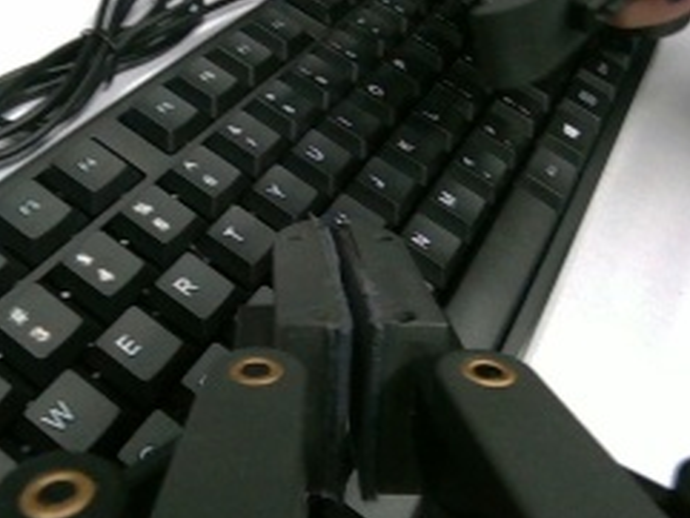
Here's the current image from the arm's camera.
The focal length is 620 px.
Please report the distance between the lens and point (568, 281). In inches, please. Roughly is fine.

8 inches or so.

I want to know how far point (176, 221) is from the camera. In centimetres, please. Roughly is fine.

Estimated at 15 centimetres.

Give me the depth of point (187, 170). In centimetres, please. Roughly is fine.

About 16 centimetres from the camera.

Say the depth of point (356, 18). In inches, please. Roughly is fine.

Approximately 9 inches.

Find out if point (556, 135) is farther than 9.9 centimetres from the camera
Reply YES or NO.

YES.

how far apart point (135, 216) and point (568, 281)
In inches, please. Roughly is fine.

5 inches or so.

